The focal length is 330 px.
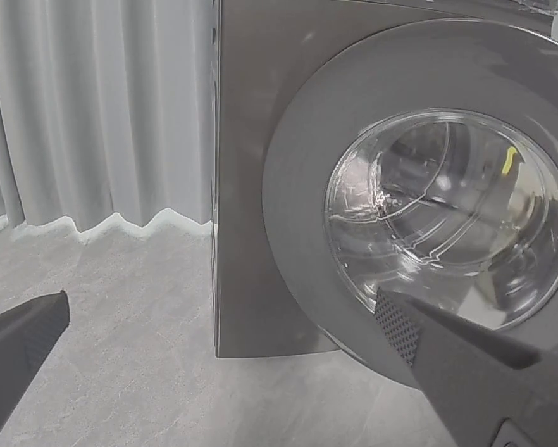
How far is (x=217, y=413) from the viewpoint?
0.639 metres

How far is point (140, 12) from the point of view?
2.318 feet

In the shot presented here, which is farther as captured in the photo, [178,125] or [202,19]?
[178,125]

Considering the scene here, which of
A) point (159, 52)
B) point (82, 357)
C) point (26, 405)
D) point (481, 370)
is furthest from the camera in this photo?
point (159, 52)

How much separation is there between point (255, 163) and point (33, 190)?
0.870 m

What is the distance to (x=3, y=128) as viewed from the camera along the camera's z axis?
74.2 cm

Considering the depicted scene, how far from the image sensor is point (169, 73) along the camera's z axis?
81.5 cm

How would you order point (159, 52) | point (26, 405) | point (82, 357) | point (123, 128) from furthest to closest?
point (123, 128) > point (159, 52) > point (82, 357) > point (26, 405)

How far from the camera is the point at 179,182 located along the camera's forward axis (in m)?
1.012

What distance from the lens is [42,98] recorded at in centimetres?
76.9

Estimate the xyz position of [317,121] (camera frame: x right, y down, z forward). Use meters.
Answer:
(0.050, -0.125, 0.402)

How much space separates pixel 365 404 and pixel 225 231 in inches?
19.29

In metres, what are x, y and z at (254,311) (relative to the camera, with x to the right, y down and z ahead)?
(-0.044, 0.169, 0.643)

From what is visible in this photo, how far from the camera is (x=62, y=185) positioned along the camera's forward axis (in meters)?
0.928

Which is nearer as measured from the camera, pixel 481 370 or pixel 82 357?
pixel 481 370

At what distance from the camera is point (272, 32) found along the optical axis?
363 millimetres

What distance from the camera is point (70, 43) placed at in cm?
69.2

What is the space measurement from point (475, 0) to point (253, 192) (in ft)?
1.449

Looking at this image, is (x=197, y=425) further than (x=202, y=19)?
No

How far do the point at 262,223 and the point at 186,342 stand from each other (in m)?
0.416

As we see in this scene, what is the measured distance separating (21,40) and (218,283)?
0.855 metres

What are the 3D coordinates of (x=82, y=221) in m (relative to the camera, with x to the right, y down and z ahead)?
(-0.644, 0.022, 0.986)

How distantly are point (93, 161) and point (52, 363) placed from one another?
0.605m
